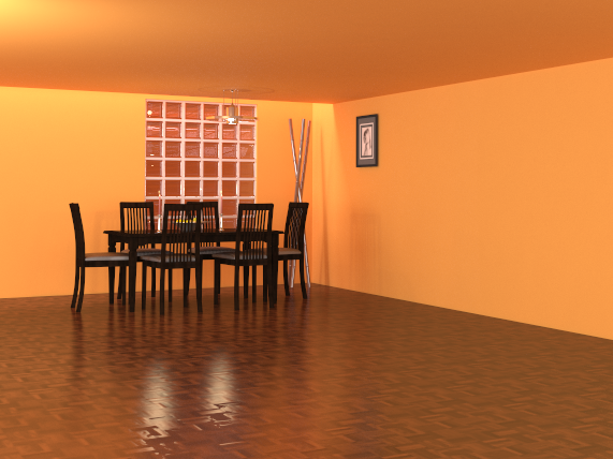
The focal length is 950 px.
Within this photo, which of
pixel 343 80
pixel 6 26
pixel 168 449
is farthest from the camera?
pixel 343 80

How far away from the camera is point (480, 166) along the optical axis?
22.5ft

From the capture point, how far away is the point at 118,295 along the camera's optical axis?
7.98 metres

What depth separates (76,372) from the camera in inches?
189

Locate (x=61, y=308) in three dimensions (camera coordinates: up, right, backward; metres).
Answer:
(-0.59, -1.85, -7.39)

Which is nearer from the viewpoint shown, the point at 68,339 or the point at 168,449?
the point at 168,449

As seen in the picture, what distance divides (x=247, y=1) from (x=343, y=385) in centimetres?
179

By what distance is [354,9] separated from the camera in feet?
13.8

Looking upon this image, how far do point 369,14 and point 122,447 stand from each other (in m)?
2.18

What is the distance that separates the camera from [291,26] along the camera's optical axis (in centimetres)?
468

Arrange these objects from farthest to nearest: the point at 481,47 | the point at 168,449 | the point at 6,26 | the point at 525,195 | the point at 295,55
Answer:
the point at 525,195, the point at 295,55, the point at 481,47, the point at 6,26, the point at 168,449

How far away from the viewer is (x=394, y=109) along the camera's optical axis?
26.0 ft

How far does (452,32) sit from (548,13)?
0.66m

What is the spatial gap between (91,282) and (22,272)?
1.93 feet

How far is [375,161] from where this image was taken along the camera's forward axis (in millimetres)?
8168

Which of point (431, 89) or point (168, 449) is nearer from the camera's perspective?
point (168, 449)

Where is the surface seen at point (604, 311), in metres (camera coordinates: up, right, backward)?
(-0.50, 1.82, -5.78)

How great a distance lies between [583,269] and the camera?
5935mm

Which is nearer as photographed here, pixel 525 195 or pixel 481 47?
pixel 481 47

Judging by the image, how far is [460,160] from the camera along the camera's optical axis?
7095 millimetres

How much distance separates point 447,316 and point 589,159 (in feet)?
5.30

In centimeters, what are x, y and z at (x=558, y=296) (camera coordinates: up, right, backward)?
(-44, 164, -615)

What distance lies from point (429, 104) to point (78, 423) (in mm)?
4445
